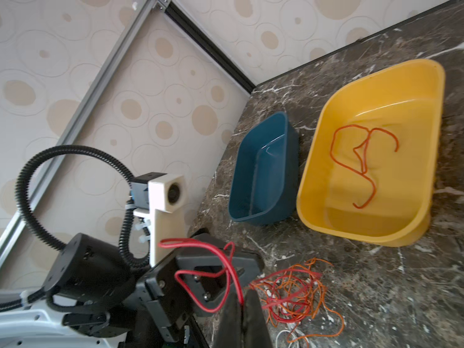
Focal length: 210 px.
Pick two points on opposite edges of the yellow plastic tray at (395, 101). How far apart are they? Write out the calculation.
Actual size ~ 16.7 cm
Edge pixels: (312, 142), (436, 156)
Apparent size = sqrt((436 - 312)**2 + (156 - 142)**2) = 125 px
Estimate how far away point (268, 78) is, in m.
0.78
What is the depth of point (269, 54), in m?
0.68
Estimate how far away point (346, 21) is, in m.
0.49
